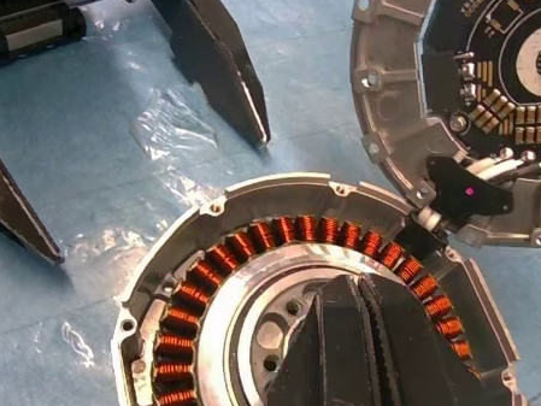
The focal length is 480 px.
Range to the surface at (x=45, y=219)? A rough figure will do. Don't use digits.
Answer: Fourteen centimetres
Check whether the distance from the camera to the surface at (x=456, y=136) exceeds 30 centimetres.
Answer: No
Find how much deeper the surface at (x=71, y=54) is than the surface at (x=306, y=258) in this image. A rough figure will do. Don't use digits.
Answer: Six centimetres
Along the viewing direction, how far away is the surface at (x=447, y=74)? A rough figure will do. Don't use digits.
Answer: Eleven centimetres
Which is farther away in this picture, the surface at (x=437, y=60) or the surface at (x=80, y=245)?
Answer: The surface at (x=80, y=245)
